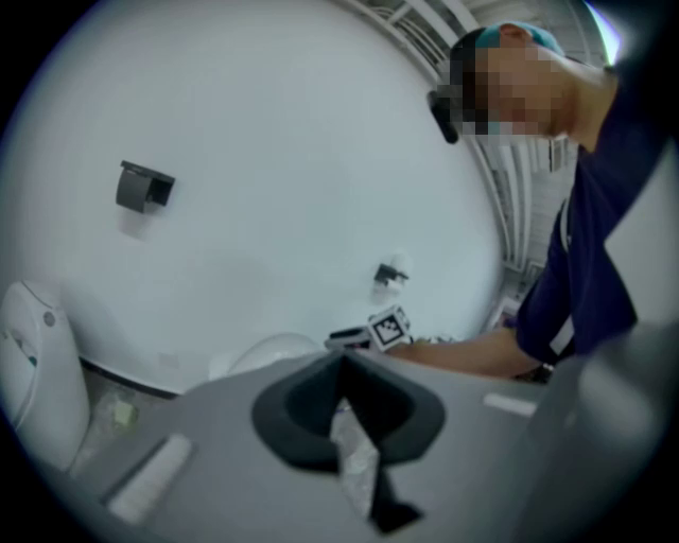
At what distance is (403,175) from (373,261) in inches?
19.44

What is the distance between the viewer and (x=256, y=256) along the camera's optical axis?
0.546 metres

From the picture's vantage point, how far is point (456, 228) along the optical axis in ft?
3.791

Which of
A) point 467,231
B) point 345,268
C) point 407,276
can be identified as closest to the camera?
point 345,268

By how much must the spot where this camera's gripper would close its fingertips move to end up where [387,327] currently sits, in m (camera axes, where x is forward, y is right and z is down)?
(0.203, 0.091, 0.061)

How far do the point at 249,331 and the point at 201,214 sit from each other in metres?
0.490

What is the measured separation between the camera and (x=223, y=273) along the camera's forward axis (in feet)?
1.658

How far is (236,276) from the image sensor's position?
53.0 centimetres

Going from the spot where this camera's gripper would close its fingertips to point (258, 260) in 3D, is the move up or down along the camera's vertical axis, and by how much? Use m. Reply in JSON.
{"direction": "up", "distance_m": 0.096}

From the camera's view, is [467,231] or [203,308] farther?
[467,231]

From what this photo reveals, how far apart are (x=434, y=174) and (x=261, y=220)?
105.5cm

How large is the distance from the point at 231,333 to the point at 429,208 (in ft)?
4.159

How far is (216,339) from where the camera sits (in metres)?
0.547

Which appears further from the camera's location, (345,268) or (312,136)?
(345,268)

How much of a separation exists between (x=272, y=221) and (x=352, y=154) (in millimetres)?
440

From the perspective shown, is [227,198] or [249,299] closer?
[227,198]

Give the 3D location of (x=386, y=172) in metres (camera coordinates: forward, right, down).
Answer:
(0.693, 0.230, -0.487)

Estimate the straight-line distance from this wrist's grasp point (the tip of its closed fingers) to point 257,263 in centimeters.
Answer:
55.0

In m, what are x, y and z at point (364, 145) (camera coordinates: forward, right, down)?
(0.602, 0.110, -0.563)

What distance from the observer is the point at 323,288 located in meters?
0.717

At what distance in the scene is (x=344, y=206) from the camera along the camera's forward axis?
64.9 cm

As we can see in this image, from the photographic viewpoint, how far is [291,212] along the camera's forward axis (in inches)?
22.00

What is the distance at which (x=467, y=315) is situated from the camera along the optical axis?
2.057 metres

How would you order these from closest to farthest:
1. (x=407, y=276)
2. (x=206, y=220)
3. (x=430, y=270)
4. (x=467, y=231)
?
(x=206, y=220)
(x=407, y=276)
(x=430, y=270)
(x=467, y=231)

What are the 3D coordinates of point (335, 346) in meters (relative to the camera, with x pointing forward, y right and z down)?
(0.359, -0.009, 0.177)

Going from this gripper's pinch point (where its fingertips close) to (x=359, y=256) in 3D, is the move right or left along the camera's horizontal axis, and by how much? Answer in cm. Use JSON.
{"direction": "right", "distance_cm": 8.5}

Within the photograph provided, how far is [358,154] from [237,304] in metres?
0.802
